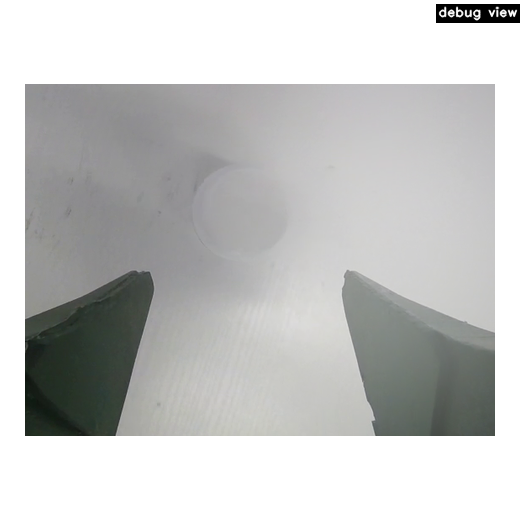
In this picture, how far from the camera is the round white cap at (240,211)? 23.1 centimetres.
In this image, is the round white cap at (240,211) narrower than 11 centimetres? Yes.
